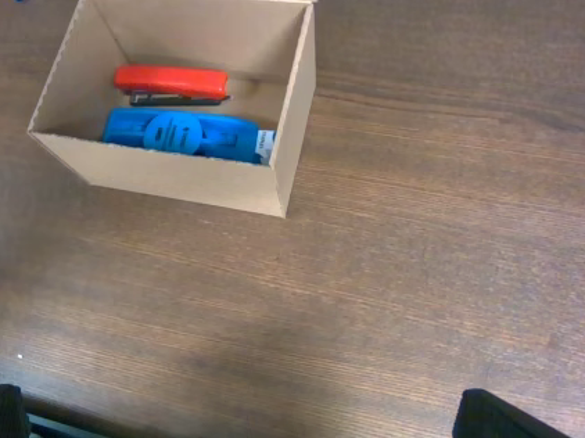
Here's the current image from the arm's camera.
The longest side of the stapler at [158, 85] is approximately 0.101 meters.
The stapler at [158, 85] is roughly 0.035 meters across.
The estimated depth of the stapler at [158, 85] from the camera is 0.404 meters.
